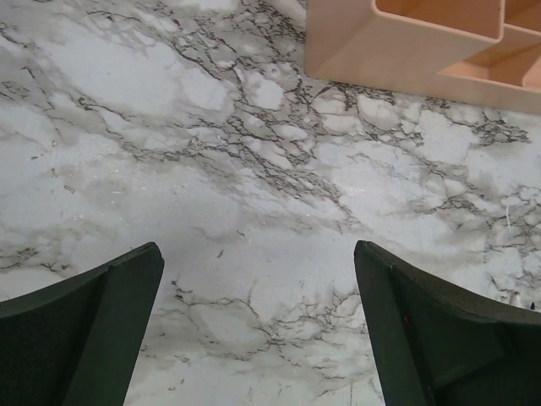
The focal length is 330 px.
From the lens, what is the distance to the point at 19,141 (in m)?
0.193

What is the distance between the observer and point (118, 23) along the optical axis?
20.8 centimetres

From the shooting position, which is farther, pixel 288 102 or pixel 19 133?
pixel 288 102

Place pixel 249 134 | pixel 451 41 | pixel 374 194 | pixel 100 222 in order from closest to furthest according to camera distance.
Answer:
pixel 451 41 < pixel 100 222 < pixel 249 134 < pixel 374 194

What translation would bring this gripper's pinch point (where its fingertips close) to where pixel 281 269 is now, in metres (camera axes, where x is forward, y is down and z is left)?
(0.091, 0.026, -0.013)

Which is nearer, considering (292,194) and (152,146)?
(152,146)

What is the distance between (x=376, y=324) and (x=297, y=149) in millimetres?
150

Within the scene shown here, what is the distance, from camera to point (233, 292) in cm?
23.0

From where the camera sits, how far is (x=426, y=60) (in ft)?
0.683

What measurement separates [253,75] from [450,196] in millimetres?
192

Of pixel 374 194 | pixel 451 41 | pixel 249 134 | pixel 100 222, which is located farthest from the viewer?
pixel 374 194

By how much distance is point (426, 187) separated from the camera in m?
0.275

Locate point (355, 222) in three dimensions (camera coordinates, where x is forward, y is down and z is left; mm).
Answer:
(257, 11, -63)

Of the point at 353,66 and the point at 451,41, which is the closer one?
the point at 451,41

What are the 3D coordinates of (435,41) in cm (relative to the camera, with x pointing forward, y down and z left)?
(18.4, -9.3, -9.1)

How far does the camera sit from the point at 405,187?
0.269 metres

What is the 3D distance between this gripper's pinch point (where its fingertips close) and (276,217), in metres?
0.091

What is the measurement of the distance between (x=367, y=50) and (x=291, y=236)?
0.131 m

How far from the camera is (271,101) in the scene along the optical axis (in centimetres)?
23.7

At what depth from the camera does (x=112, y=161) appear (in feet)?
0.681

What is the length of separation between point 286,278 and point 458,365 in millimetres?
176

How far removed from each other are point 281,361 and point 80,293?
187 millimetres

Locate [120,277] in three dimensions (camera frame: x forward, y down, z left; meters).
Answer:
(0.108, 0.023, 0.050)

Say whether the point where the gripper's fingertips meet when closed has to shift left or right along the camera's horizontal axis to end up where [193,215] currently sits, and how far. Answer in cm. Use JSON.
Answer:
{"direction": "left", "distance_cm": 4.6}

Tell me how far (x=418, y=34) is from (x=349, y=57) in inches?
1.71

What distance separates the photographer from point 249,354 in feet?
0.768

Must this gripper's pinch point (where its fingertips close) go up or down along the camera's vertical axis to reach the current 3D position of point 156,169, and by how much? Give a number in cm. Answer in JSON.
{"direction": "up", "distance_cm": 4.3}
